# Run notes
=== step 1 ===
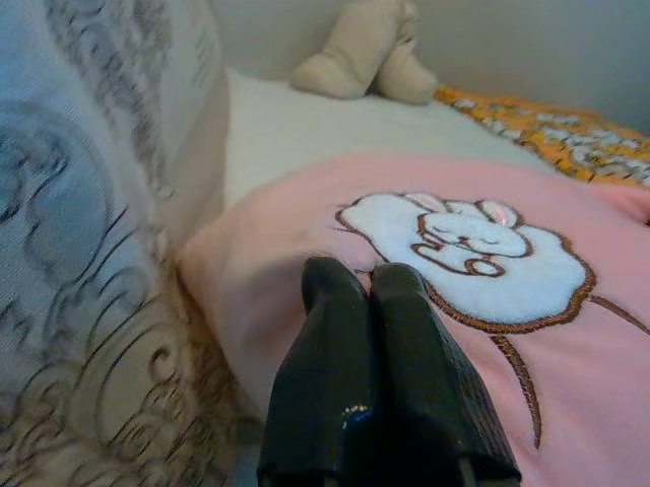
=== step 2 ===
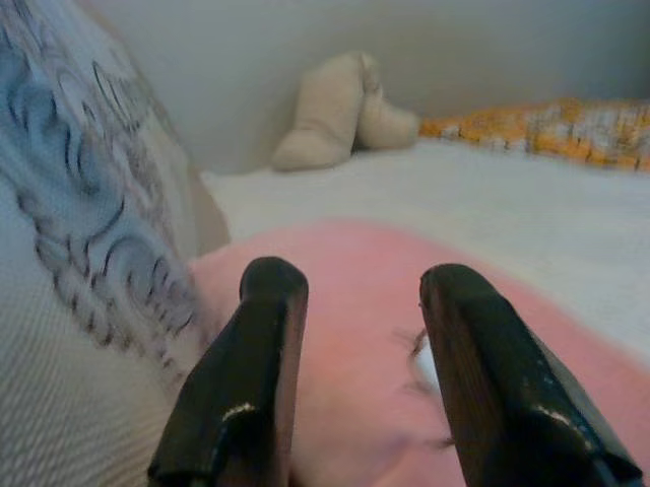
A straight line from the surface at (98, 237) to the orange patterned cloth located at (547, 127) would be 150.0 centimetres long.
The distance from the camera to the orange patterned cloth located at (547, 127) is 135.4 centimetres.
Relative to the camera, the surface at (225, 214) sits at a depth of 91.3 centimetres.
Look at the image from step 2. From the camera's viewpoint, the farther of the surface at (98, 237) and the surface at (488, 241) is the surface at (488, 241).
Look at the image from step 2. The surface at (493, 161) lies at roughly 111.1 centimetres from the camera.
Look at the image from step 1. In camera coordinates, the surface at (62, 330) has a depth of 18.9 centimetres.
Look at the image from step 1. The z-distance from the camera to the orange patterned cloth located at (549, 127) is 124.9 centimetres.
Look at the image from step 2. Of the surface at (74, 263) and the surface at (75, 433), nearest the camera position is the surface at (75, 433).
